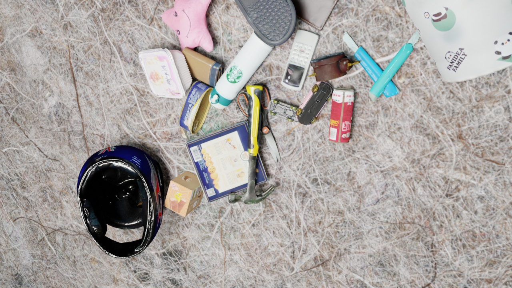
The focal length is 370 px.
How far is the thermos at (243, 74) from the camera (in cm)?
97.3
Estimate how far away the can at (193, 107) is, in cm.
104.5
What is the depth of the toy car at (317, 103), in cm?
93.6
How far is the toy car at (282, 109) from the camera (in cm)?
97.4
